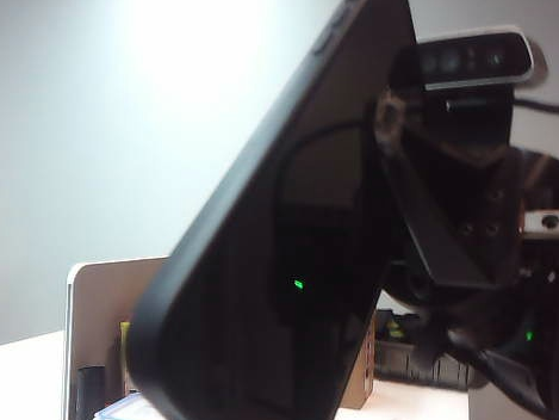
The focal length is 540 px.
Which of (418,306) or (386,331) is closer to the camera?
(418,306)

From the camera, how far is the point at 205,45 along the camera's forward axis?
96.08 inches

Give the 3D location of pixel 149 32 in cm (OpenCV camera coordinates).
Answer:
(-59.9, -81.4, 253.3)

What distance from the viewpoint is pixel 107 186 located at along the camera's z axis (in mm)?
2646

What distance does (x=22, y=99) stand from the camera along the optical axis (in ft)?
9.195

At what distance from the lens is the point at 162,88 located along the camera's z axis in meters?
2.520

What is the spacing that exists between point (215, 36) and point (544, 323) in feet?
7.628

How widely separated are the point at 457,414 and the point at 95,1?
238.5 cm

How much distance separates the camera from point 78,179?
270.7 cm

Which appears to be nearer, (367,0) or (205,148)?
(367,0)

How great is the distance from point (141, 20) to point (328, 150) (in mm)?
2629

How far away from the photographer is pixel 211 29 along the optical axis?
2431 mm

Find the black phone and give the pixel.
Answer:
(274, 295)

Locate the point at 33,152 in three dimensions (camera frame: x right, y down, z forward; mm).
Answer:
(-1267, -297, 2794)

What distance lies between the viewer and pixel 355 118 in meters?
0.164

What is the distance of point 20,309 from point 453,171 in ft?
10.070

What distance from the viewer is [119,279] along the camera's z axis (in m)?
1.083
